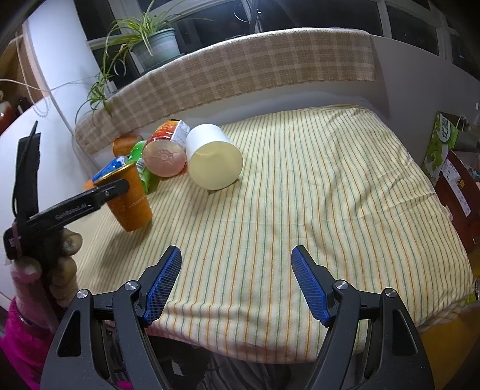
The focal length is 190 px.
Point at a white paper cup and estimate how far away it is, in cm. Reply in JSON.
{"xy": [215, 161], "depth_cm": 23.1}
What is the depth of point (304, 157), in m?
0.25
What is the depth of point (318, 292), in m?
0.07
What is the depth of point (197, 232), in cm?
22.2
